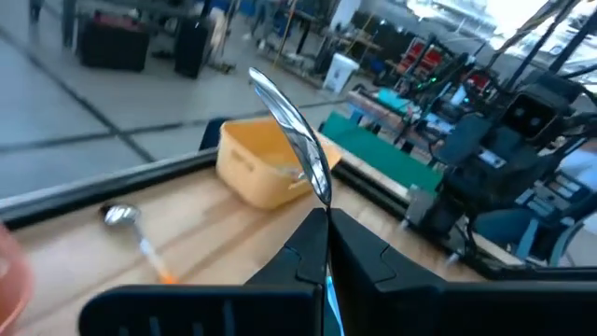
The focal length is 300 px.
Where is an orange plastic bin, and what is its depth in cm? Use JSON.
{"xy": [257, 166], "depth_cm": 41.7}
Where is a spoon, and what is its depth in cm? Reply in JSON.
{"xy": [121, 214], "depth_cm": 33.5}
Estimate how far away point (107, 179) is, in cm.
35.6
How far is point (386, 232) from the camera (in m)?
0.55
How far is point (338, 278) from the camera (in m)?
0.09
